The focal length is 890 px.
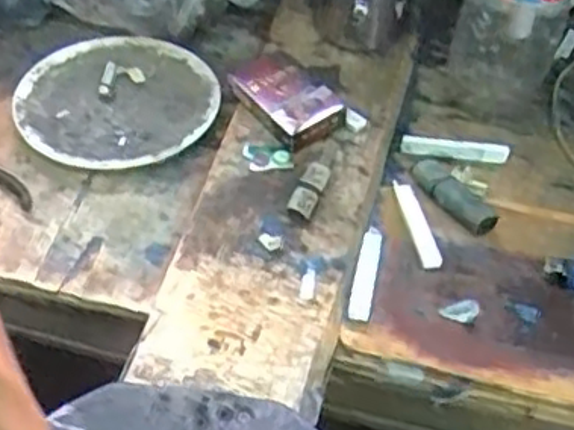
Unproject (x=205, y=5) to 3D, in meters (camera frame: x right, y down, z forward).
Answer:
(-0.075, -0.191, 0.809)

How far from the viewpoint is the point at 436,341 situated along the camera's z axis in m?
0.624

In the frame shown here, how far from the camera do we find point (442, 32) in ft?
2.933

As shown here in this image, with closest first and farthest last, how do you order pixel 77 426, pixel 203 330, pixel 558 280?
pixel 77 426 < pixel 203 330 < pixel 558 280

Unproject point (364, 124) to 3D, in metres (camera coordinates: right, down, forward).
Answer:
(0.064, -0.075, 0.744)

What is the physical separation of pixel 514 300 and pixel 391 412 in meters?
0.122

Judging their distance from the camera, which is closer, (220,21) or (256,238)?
(256,238)

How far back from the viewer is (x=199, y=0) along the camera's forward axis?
805 millimetres

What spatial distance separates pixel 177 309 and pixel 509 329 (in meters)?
0.236

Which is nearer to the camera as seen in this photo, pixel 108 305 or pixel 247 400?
pixel 247 400

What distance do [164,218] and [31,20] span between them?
0.912ft

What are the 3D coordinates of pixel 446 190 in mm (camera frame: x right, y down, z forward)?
(126, -20, 710)

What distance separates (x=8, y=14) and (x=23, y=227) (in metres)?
0.246

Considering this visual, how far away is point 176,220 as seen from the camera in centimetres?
68.3

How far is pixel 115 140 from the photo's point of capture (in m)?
0.732

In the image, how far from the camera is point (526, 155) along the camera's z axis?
76.6 cm

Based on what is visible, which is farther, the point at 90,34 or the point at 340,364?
the point at 90,34

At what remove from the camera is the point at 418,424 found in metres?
0.665

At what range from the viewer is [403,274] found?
2.190 ft

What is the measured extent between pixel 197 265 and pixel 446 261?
188 millimetres

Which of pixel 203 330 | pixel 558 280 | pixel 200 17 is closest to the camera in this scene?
pixel 203 330

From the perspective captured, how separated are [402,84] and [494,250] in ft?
0.612

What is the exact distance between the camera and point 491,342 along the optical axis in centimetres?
63.3
